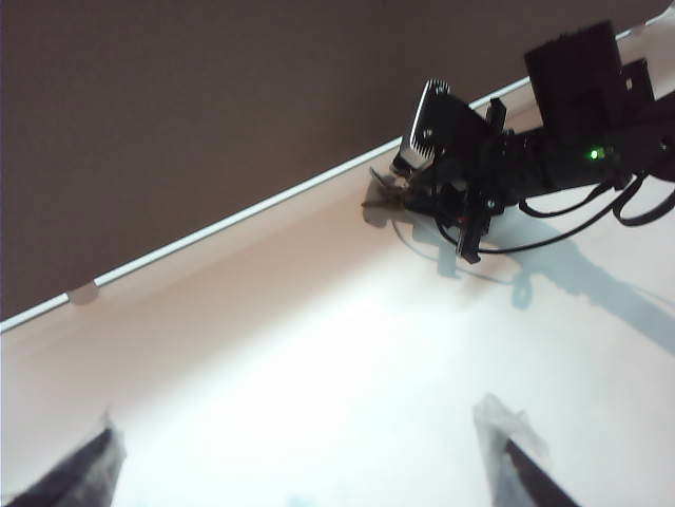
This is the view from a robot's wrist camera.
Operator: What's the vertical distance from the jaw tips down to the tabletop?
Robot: about 24.5 cm
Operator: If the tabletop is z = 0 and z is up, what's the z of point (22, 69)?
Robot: about 20.1 cm
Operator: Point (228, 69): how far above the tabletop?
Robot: about 16.3 cm
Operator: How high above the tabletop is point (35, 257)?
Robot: about 6.9 cm
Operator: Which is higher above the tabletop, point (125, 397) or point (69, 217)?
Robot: point (69, 217)
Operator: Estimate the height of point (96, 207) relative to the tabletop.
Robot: about 9.1 cm
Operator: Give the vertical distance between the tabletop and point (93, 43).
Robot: about 20.5 cm
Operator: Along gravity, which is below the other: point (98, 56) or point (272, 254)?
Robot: point (272, 254)
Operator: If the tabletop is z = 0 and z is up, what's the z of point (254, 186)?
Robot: about 4.4 cm
